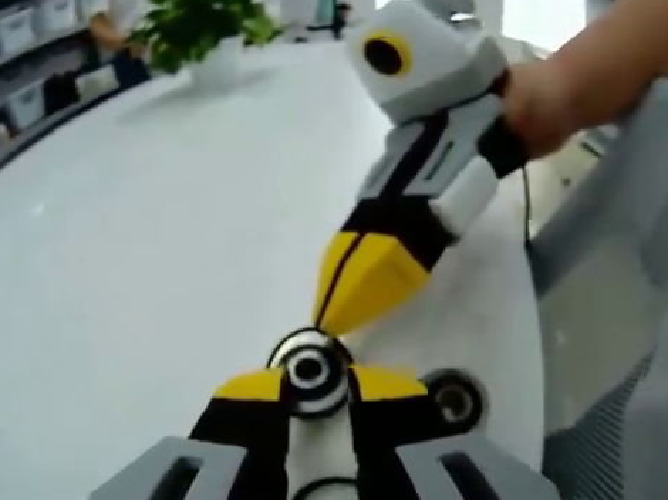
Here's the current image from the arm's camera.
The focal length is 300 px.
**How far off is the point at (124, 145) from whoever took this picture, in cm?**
approximately 40.9 centimetres

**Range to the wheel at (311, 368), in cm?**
approximately 13.7 centimetres

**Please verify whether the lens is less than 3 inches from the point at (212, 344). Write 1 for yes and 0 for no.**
0

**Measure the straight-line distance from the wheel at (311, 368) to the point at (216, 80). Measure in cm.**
approximately 70.7 centimetres

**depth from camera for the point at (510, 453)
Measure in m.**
approximately 0.112 metres

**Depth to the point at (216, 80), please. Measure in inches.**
approximately 23.7 inches

